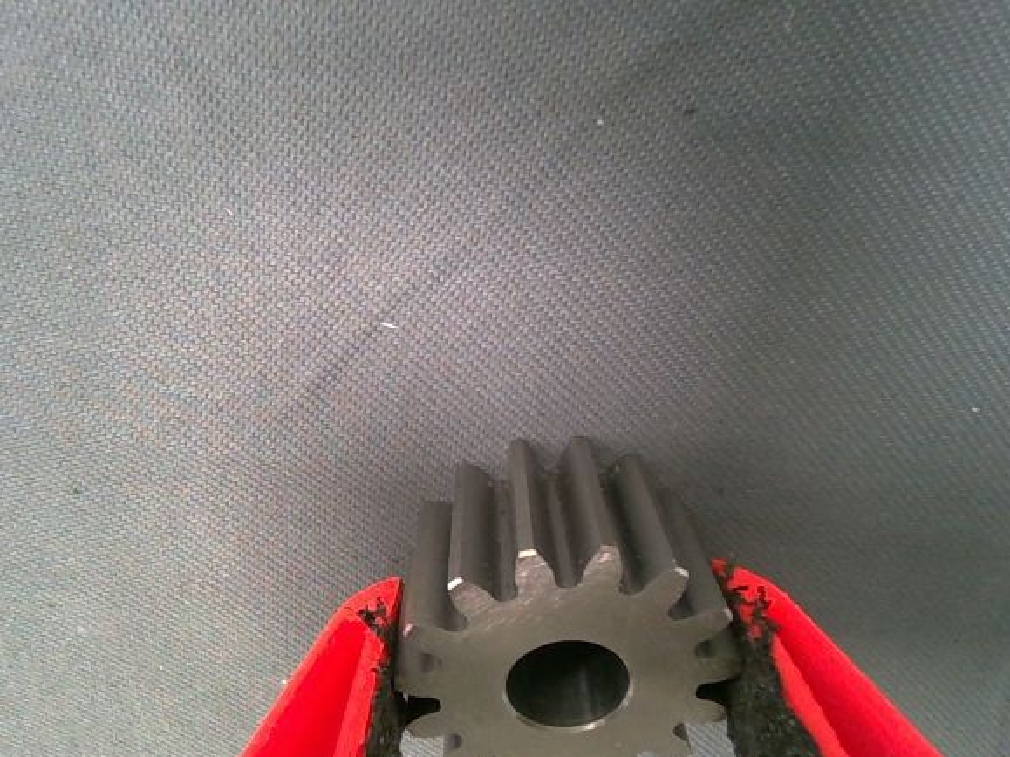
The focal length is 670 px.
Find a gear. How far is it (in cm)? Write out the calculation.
Position in the image: (564, 623)
Opposite edges: (404, 599), (726, 629)
Size in pixels = sqrt((726 - 404)^2 + (629 - 599)^2) = 323 px
Actual size: about 3.7 cm
Depth = focal length * actual size / size in pixels = 670 * 3.7 / 323 = 7.7 cm
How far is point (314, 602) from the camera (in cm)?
10.7
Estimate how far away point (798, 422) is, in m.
0.096
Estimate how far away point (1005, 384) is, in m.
0.094
